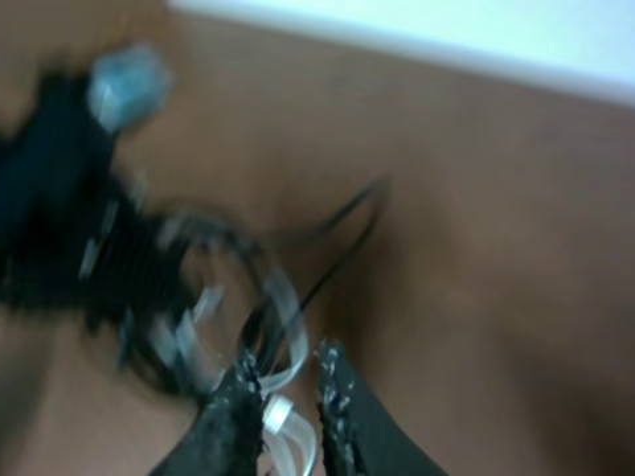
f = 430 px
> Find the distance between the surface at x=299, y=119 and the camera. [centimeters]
about 57.0 cm
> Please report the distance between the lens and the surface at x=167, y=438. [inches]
about 13.7 in
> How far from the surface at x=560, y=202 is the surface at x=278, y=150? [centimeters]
about 31.2 cm
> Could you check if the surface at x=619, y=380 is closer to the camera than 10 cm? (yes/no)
no
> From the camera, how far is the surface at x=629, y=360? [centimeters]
about 34.2 cm
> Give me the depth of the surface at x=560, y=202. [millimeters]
about 435 mm
